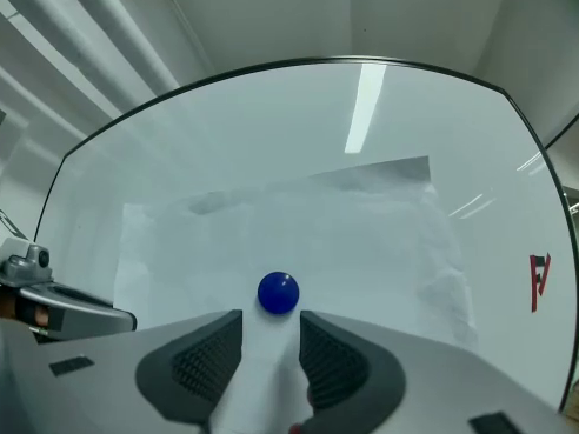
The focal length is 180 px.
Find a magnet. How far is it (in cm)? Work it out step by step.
Location: (278, 292)
Opposite edges: (257, 294), (299, 294)
Size in the image = 299 - 257 = 42 px
True size: about 2.9 cm
Distance from the camera = focal length * true size / size in the image = 180 * 2.9 / 42 = 12.4 cm
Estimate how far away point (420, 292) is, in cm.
9.7
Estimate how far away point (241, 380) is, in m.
0.104
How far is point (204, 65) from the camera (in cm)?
130.0
